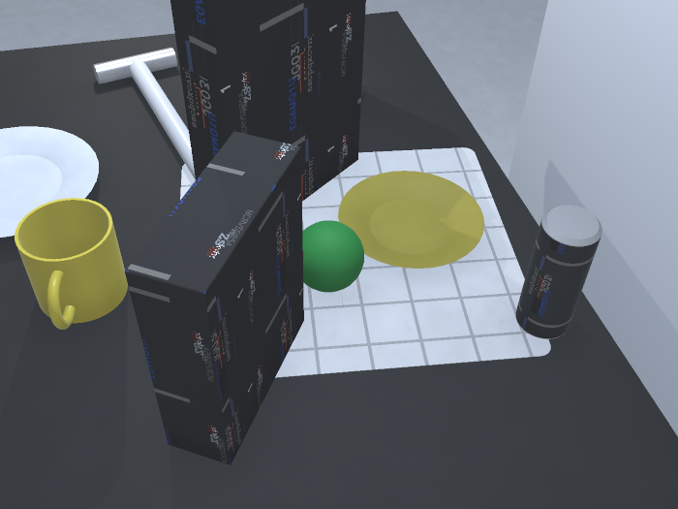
The real-world distance between pixel (113, 99) and the plate at (20, 175) is approximately 7 inches.
The box at (273, 58) and the ball at (331, 256) sit about 8 inches from each other.
The real-world distance between the can at (557, 270) and pixel (351, 201) is approximately 11 inches.
Going straight from pixel (160, 358) to pixel (220, 372) covers 2 inches.
The difference in camera distance, the plate at (20, 175) minus the ball at (331, 256), is 7 inches.
The box at (273, 58) appears at a camera distance of 28 inches.
